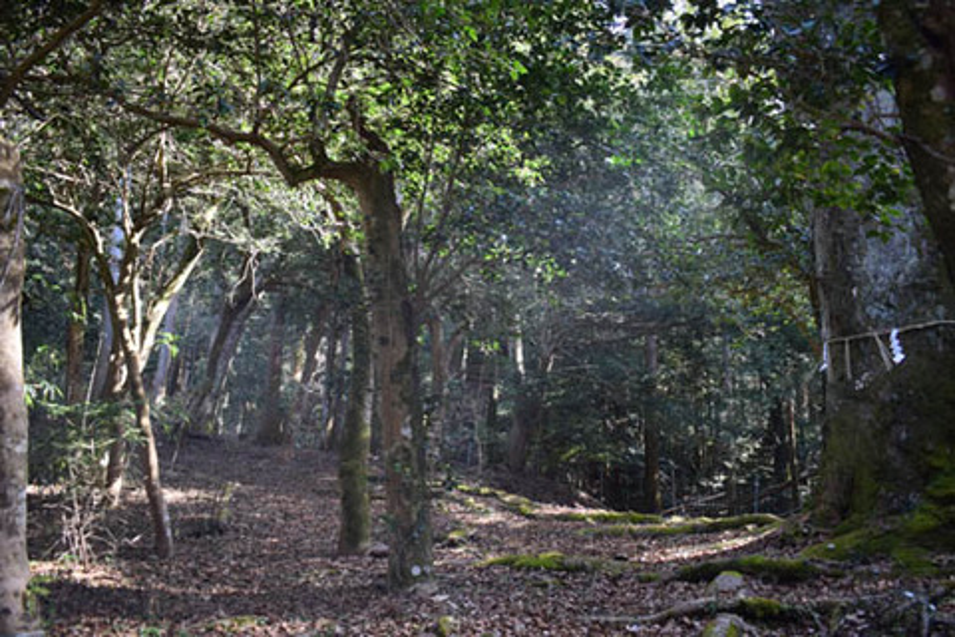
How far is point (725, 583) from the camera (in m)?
5.777
